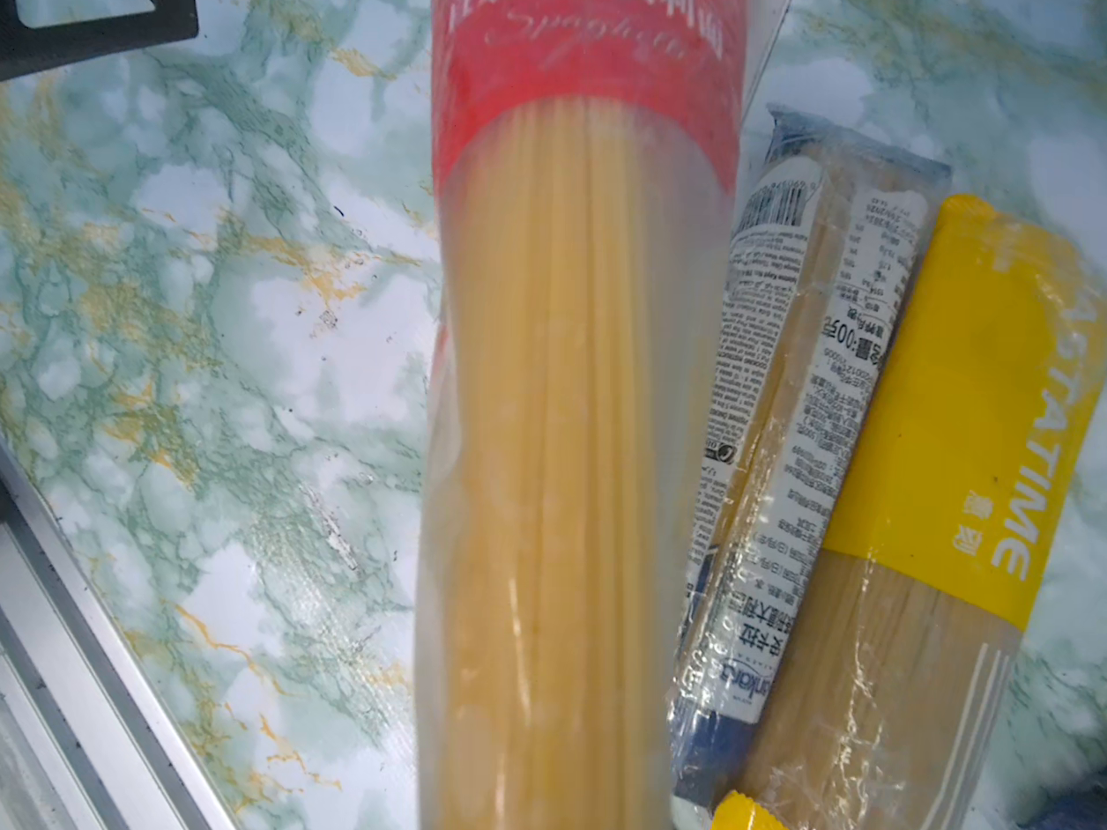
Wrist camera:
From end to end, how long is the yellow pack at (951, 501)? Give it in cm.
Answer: 14.4
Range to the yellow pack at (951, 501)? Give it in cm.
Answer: 22.4
